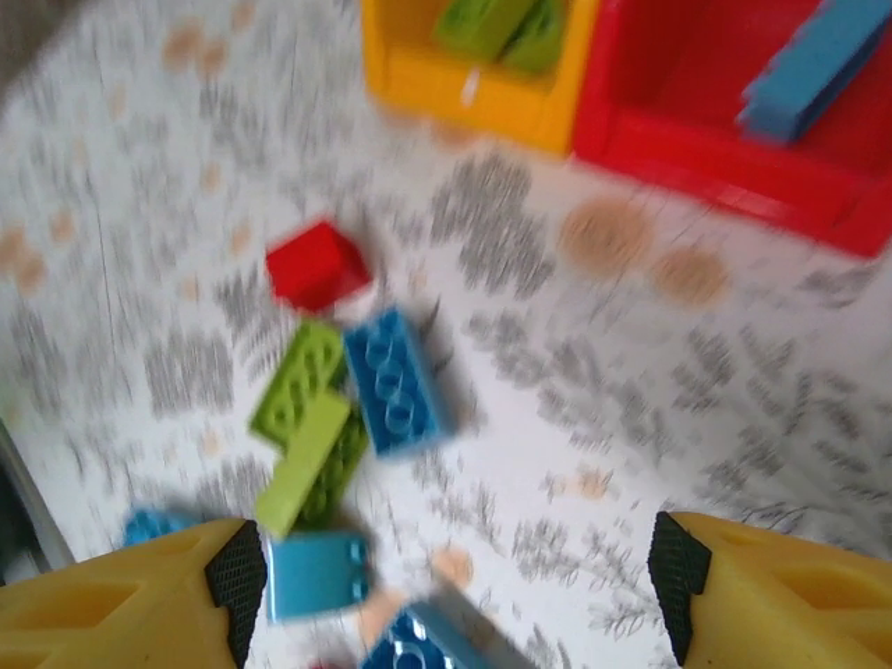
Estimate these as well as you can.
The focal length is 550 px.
In terms of the image's left and right, which way does the blue lego near (407, 417) go to reach the blue brick near (838, 41)? Answer: right
Should the gripper move down or up in the image to line up with the blue brick near (838, 41)? Answer: up
If the gripper travels 30 centimeters the way it's pointing, do its fingertips stop short of the point level with the blue lego near (407, 417)? True or false? Answer: false
In screen terms, is the blue brick near (838, 41) up or down from the blue lego near (407, 417)? Answer: up
Looking at this image, if the gripper moves 9.6 centimeters forward, will the fingertips travel beyond the blue brick near (838, 41)? True or false? Answer: false
